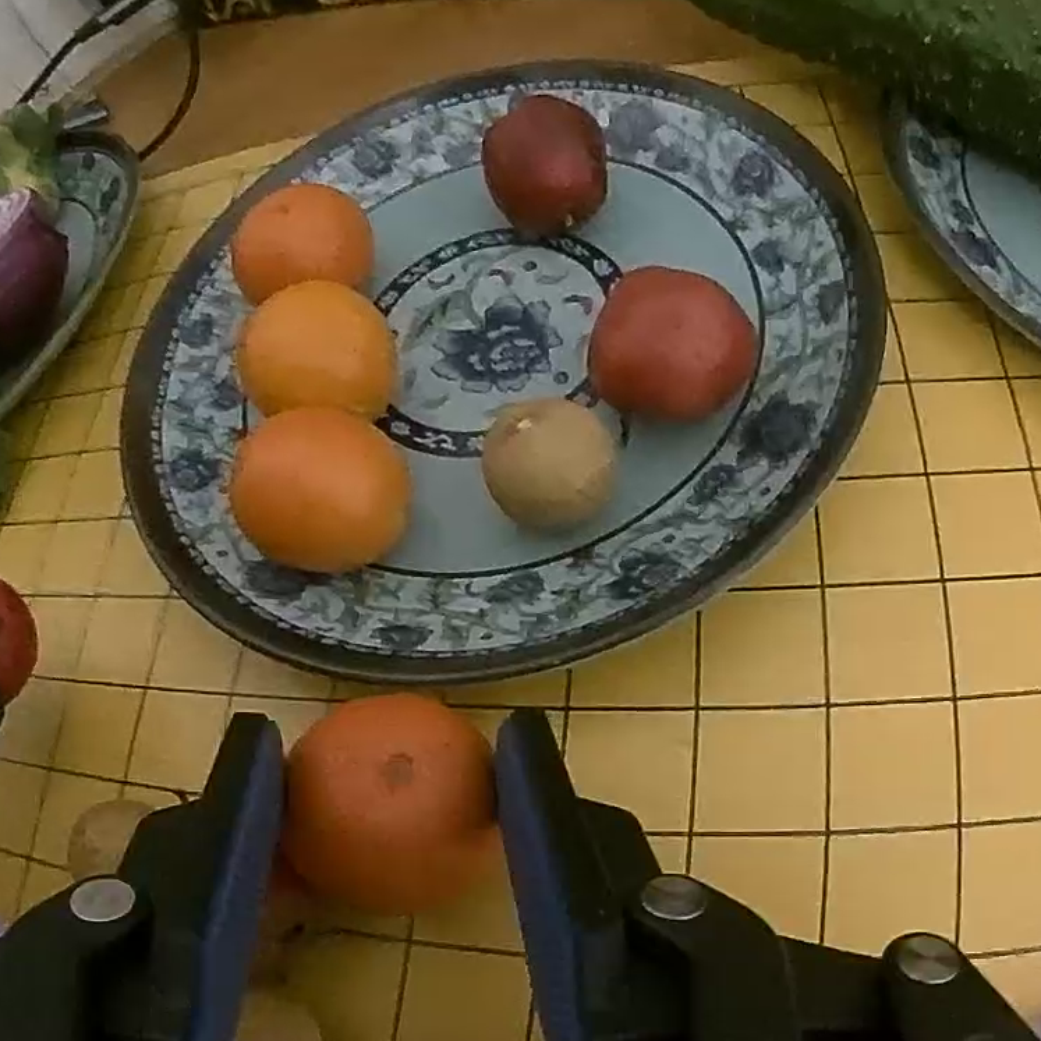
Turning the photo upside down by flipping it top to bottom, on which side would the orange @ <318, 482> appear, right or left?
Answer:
left
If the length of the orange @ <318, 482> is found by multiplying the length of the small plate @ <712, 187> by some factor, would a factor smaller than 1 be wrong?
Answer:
no
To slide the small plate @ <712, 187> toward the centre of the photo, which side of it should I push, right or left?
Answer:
right
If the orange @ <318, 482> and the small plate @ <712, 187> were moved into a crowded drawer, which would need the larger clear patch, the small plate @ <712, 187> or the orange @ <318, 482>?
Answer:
the small plate
